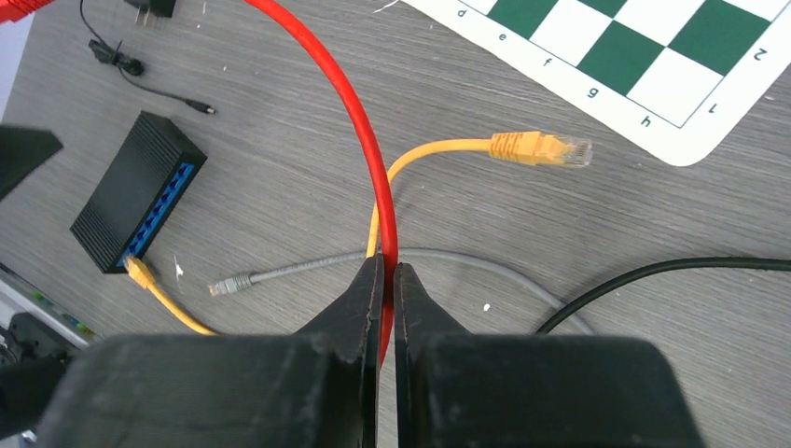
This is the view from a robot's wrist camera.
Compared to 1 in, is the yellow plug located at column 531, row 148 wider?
nope

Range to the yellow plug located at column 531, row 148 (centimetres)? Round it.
18 cm

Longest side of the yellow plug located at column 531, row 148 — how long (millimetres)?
44 mm

